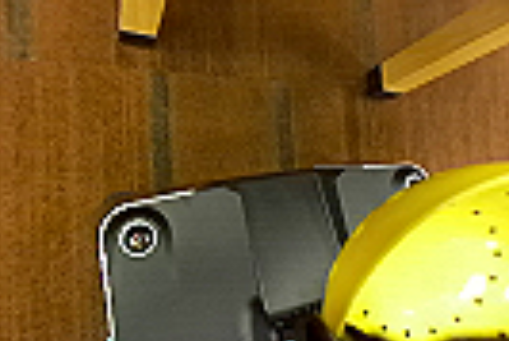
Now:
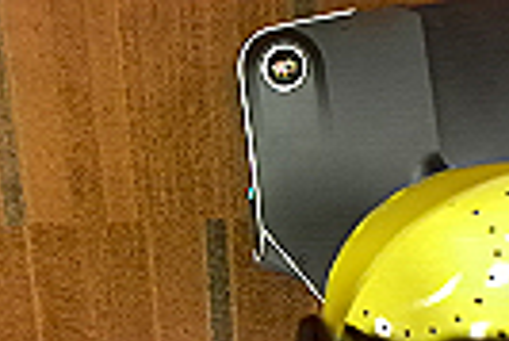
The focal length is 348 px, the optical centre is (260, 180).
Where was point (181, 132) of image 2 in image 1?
[40, 268]
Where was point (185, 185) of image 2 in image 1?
[41, 322]
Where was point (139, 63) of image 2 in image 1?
out of view
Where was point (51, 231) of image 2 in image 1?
out of view
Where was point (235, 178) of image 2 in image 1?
[96, 308]
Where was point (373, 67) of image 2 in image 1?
[209, 234]
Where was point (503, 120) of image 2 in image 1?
[301, 264]
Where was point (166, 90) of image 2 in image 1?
[26, 227]
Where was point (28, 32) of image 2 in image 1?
out of view
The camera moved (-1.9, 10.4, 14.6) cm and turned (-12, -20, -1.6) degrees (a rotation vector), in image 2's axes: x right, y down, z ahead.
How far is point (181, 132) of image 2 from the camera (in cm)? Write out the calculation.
Match in image 1: (40, 268)
Lens distortion: small
Corrected for the turn = (40, 268) rotated by (12, 20, 1.6) degrees = (187, 182)
Disparity in y = 182 - 132 = 50 px
Pixels from centre = 182 - 180 = 2 px
Depth = (focal length * move down - pixels from centre * move ahead) / disparity = (348 * 10.4 - 2 * 14.6) / 50 = (3619.2 - 29.2) / 50 = 3590 / 50 = 71.8 cm
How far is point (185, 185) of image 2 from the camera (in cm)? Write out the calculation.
Match in image 1: (41, 322)
Lens distortion: small
Corrected for the turn = (41, 322) rotated by (12, 20, 1.6) degrees = (190, 226)
Disparity in y = 226 - 185 = 41 px
Pixels from centre = 226 - 180 = 46 px
Depth = (focal length * move down - pixels from centre * move ahead) / disparity = (348 * 10.4 - 46 * 14.6) / 41 = (3619.2 - 671.6) / 41 = 2947.6 / 41 = 71.9 cm
